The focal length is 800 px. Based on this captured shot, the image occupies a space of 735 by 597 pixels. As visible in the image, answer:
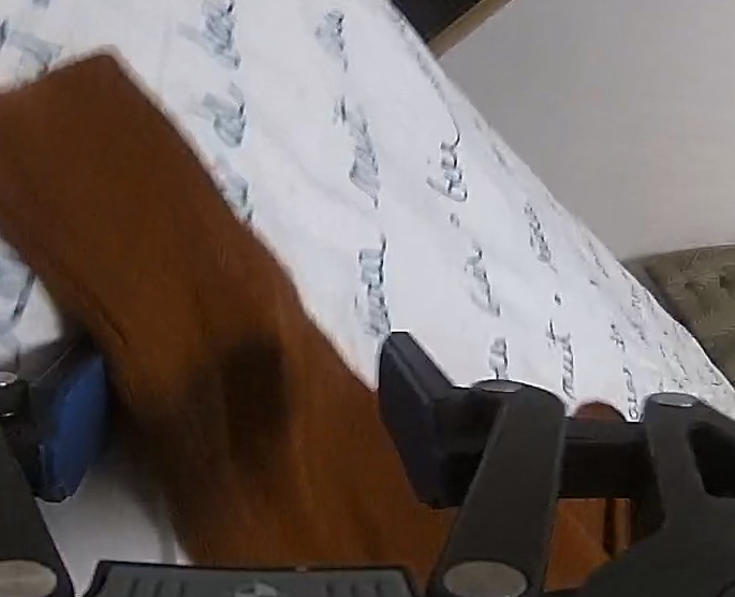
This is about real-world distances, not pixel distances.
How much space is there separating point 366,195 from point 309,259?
0.208 ft

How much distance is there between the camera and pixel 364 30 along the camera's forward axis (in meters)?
0.38

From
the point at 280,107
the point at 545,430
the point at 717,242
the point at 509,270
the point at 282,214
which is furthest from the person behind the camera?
the point at 717,242

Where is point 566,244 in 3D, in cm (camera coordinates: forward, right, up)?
(44.7, 11.4, 2.8)

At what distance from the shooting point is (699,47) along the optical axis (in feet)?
3.28

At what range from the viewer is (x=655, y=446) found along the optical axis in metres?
0.09

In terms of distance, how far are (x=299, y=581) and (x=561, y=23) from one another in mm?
1100

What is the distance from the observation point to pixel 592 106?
1.07 meters

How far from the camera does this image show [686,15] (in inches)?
39.08

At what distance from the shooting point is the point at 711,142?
103.0cm

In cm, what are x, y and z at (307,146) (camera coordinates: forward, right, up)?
(27.8, -2.1, 5.3)

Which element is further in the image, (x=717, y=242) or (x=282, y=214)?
(x=717, y=242)

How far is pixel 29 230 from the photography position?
14.4cm

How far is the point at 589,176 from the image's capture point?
43.26 inches

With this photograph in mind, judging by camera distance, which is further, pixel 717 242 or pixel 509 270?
pixel 717 242

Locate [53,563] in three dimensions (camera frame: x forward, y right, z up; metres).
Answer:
(0.061, -0.025, -0.023)

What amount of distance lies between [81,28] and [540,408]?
0.559 ft

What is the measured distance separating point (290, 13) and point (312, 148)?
0.08 m

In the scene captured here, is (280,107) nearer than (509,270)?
Yes

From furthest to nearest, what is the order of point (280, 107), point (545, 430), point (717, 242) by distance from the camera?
point (717, 242)
point (280, 107)
point (545, 430)

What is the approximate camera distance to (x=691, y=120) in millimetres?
1030

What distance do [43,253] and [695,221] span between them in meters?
1.06

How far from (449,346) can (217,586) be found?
0.23 metres
